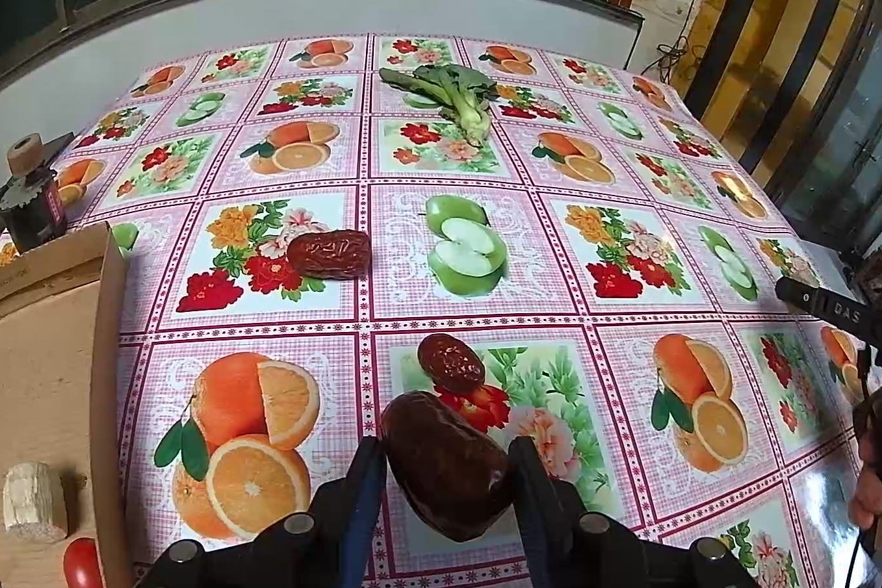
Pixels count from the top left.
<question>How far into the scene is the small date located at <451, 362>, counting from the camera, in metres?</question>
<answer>Looks like 0.178 metres.</answer>
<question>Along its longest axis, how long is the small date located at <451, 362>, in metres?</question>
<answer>It comes to about 0.033 metres.</answer>
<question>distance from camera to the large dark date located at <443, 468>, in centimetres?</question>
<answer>Around 10.1 centimetres.</answer>
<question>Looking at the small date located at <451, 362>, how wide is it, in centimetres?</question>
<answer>roughly 2.3 centimetres</answer>
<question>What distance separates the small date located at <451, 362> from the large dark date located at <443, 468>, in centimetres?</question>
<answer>8.1 centimetres or so.</answer>
